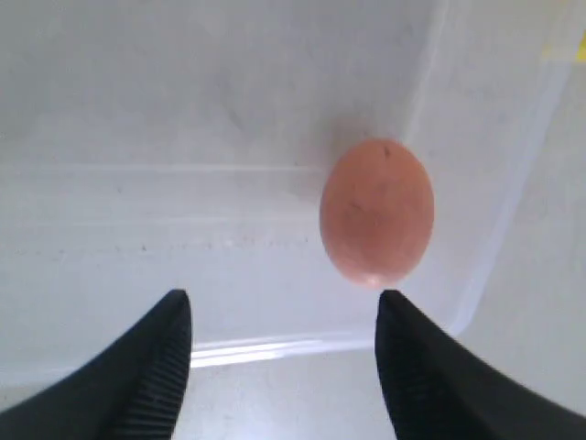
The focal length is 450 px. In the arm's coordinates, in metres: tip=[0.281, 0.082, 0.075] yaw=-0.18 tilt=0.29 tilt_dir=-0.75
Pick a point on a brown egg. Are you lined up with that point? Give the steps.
Brown egg: pixel (377, 199)
Spot straight below the gripper: (241, 180)
Offset right in the picture ≈ 0.041 m
Offset up in the picture ≈ 0.011 m, ignoring height (the point only appears below the landing spot because of the viewpoint)
Picture right, in the arm's axes = (cos(yaw), sin(yaw)) = (cos(-0.18), sin(-0.18)) = (0.984, -0.179)
Picture up, in the arm's axes = (-sin(yaw), cos(yaw)) = (0.179, 0.984)
Move = offset right * picture right + offset up * picture up = 0.041 * (0.984, -0.179) + 0.011 * (0.179, 0.984) = (0.042, 0.003) m
Target = tip + move = (0.281, 0.082) + (0.042, 0.003) = (0.323, 0.085) m
Length of the move = sqrt(0.042^2 + 0.003^2) = 0.042 m
Lined up (within 0.02 m)? 0.042 >= 0.02, so no
